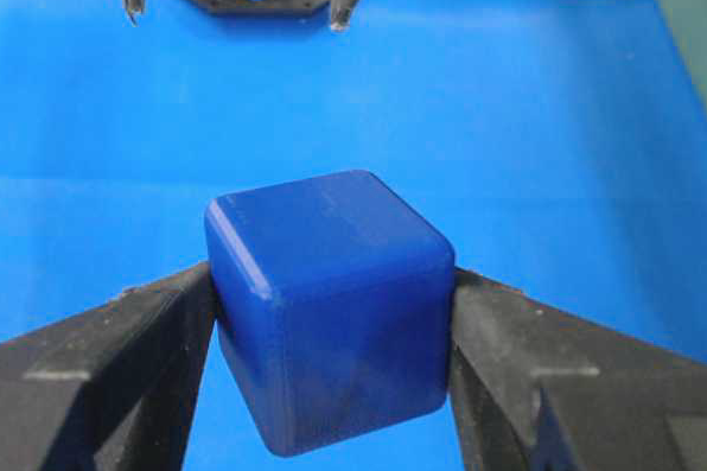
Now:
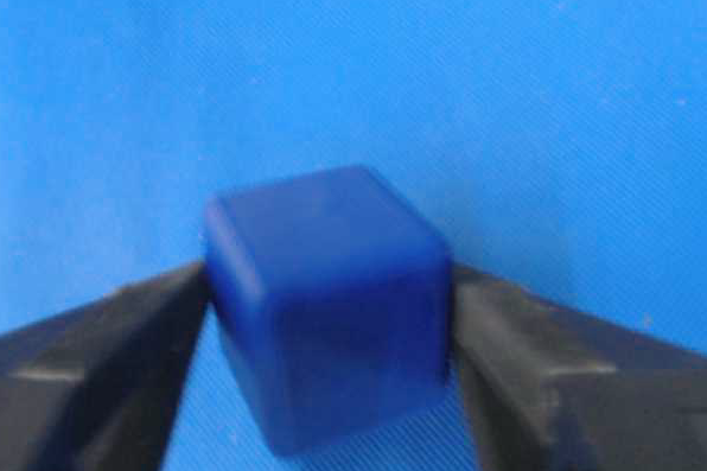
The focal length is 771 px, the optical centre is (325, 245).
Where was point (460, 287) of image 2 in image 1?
on the gripper
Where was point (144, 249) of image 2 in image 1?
hidden
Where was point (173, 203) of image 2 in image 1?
hidden
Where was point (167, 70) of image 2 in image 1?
hidden
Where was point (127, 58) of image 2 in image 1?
hidden
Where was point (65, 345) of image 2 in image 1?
on the gripper
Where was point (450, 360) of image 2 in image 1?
on the gripper
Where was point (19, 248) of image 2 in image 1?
hidden
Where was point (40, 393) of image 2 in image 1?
on the gripper
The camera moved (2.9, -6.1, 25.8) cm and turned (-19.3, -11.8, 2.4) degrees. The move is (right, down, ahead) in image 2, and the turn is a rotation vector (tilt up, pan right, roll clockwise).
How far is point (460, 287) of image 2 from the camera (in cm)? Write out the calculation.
Same point in image 1: it moves with the camera, so can't triangulate
Depth by eye ≈ 13.0 cm
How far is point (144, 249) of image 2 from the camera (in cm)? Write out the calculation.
Same point in image 1: hidden, so can't triangulate
Depth by eye ≈ 21.0 cm
